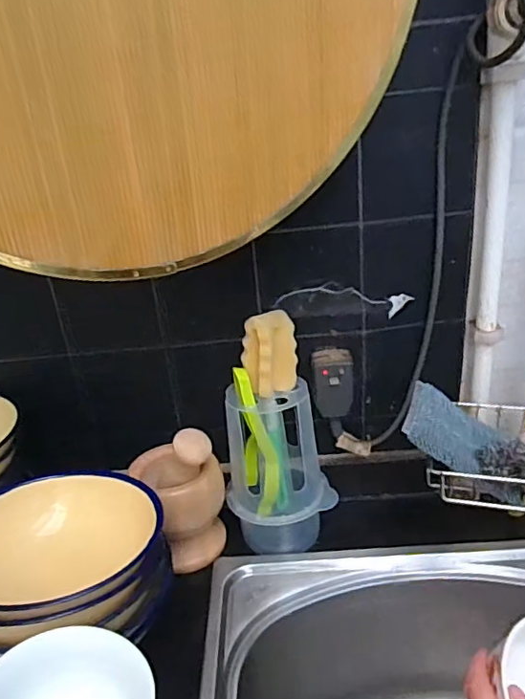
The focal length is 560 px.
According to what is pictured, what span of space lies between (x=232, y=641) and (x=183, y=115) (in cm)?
45.9

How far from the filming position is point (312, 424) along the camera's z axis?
23.80 inches

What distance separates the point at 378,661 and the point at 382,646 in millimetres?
16

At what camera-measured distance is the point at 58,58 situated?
0.388 meters

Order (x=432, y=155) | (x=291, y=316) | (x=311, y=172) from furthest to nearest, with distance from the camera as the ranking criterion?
(x=291, y=316) > (x=432, y=155) > (x=311, y=172)

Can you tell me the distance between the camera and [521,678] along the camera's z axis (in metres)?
0.458

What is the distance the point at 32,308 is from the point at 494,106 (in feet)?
1.631

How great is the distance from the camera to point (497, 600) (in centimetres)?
66.4

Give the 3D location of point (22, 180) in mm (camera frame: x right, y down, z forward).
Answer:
(-174, -123, 411)

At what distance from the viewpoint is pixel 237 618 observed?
54.1 centimetres

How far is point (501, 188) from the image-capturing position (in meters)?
0.536

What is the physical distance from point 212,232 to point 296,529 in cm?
35.8

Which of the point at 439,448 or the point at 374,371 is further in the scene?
the point at 374,371

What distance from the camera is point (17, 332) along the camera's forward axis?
626mm

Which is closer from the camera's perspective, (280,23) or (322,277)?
(280,23)

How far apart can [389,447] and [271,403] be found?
17.1 cm

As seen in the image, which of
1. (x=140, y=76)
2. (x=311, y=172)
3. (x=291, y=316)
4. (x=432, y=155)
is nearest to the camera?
(x=140, y=76)

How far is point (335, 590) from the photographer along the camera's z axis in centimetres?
59.7

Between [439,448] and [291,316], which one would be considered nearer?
[439,448]

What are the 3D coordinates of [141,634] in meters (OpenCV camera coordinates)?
(-0.102, 0.240, 0.461)

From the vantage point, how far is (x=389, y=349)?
2.042ft

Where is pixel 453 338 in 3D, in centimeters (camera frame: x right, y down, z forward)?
(20.5, -1.2, 61.6)

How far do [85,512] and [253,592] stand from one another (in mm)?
189
